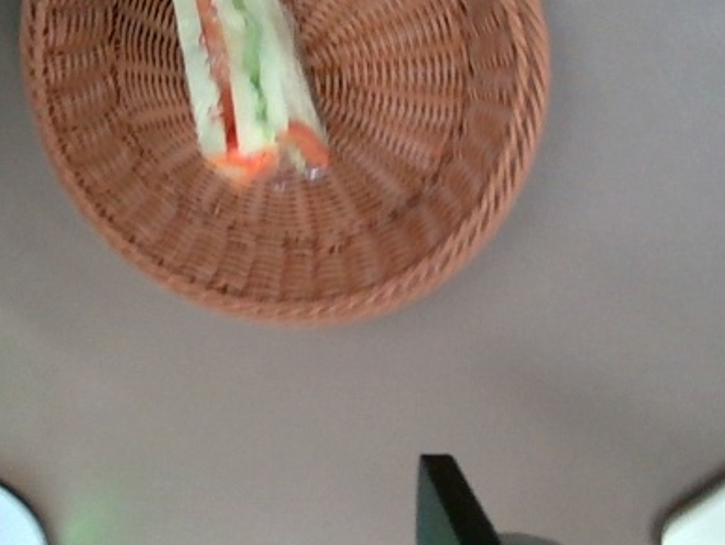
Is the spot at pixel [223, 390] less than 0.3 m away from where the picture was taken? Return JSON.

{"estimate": false}

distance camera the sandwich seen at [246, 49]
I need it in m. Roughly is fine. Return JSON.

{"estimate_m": 0.34}

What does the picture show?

A wrapped sandwich lies in a round brown wicker basket on a plain grey surface, with parts of a few other objects at the bottom edge.

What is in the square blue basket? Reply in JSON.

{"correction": "the basket is round and brown, not square and blue", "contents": "a sandwich"}

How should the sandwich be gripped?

Gently, without squeezing it.

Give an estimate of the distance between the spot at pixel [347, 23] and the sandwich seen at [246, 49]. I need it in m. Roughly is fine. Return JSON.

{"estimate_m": 0.09}

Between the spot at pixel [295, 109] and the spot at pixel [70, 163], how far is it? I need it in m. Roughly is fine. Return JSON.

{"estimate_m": 0.17}

